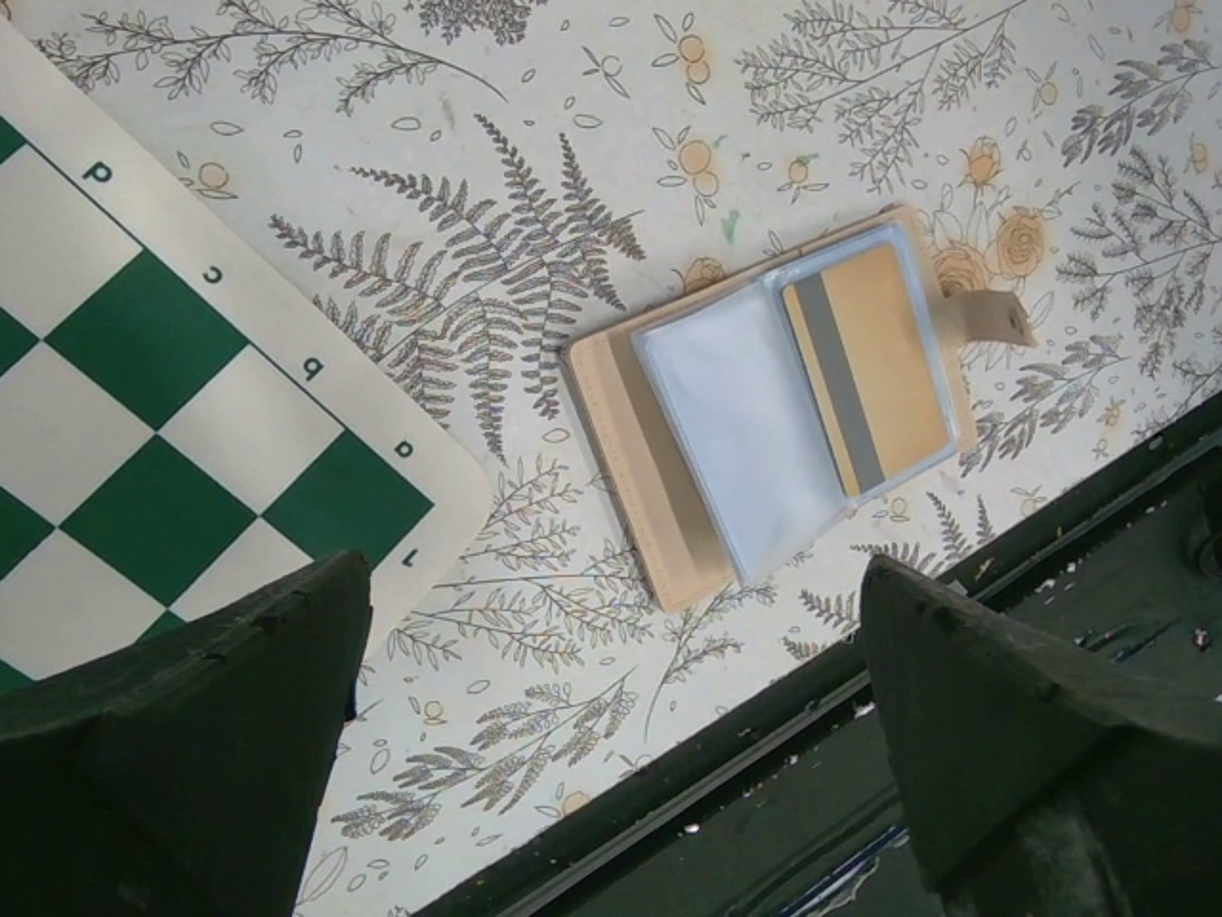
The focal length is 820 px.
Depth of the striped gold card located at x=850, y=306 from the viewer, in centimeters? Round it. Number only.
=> 31
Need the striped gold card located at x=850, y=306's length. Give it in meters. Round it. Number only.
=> 0.09
